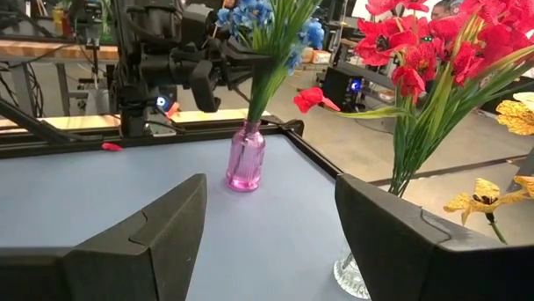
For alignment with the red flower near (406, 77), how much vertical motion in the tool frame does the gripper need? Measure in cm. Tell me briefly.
Approximately 2.7 centimeters up.
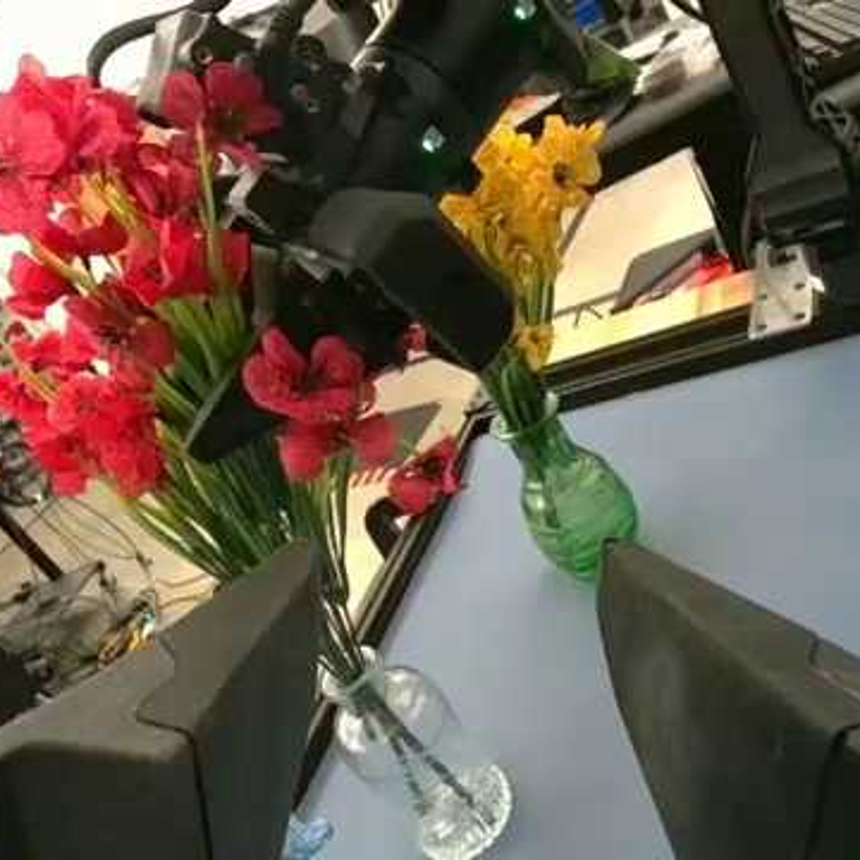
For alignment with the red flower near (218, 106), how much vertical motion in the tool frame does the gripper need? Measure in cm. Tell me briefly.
Approximately 6.9 centimeters up.
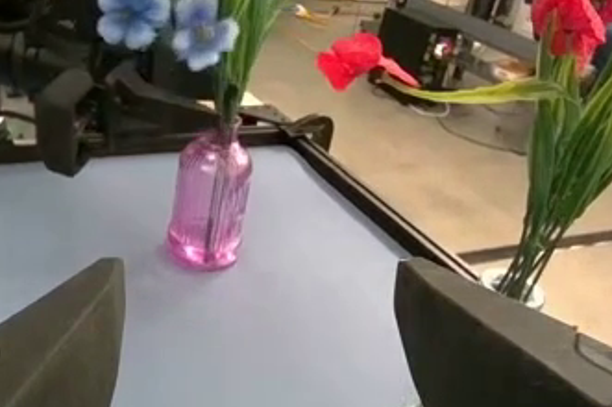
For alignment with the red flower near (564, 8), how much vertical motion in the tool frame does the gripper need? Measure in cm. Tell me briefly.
Approximately 4.2 centimeters up.
